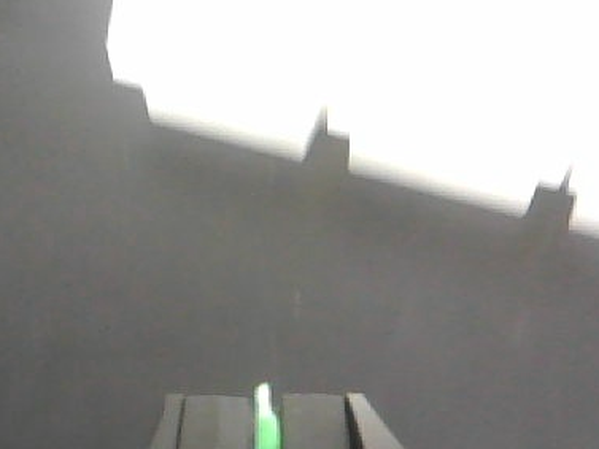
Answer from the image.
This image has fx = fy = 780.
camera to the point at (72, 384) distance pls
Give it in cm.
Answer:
44.9
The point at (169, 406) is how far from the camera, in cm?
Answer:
11.0
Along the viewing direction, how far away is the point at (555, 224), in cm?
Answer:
55.1
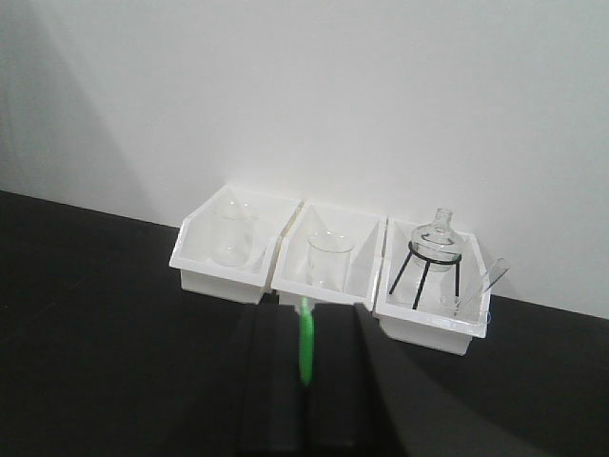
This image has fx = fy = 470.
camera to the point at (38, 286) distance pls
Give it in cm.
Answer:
73.3
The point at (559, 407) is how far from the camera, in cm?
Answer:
63.4
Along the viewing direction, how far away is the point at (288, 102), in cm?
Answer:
83.5
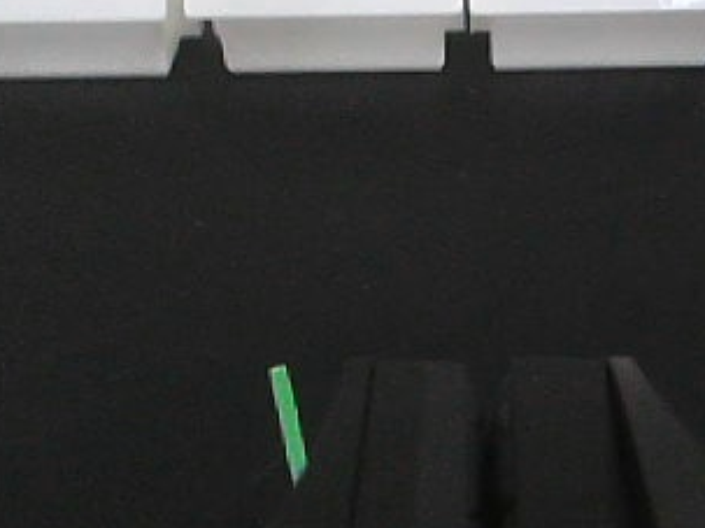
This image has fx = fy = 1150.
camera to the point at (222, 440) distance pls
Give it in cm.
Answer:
49.0
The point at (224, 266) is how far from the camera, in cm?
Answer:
56.6
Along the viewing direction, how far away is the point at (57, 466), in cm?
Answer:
48.9
